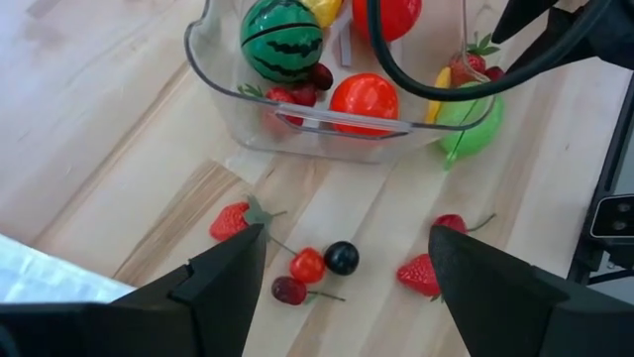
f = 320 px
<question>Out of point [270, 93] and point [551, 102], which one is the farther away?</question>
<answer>point [551, 102]</answer>
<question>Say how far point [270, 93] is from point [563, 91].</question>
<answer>about 307 mm</answer>
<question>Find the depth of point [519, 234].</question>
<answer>about 285 mm</answer>
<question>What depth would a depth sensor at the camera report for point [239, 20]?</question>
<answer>about 276 mm</answer>
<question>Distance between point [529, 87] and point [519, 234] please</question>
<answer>about 152 mm</answer>
